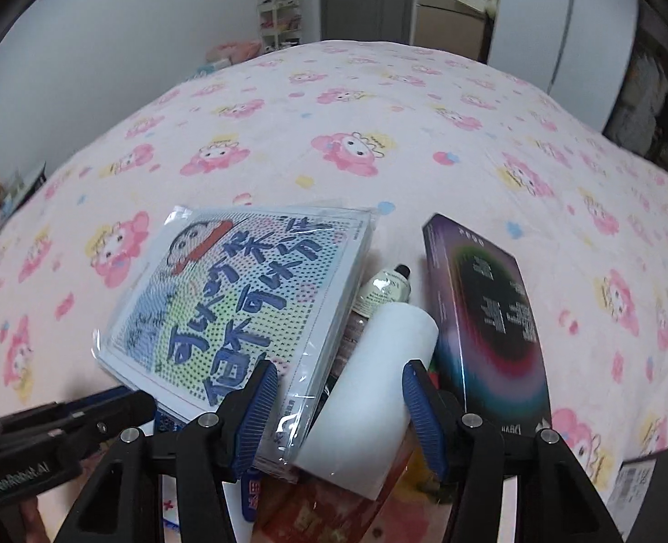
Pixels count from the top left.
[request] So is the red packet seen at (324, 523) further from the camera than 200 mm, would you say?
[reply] No.
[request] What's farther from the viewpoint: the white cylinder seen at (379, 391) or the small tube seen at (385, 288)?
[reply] small tube
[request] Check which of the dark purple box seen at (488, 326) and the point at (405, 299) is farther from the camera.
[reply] point at (405, 299)
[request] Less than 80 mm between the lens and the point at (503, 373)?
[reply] No.
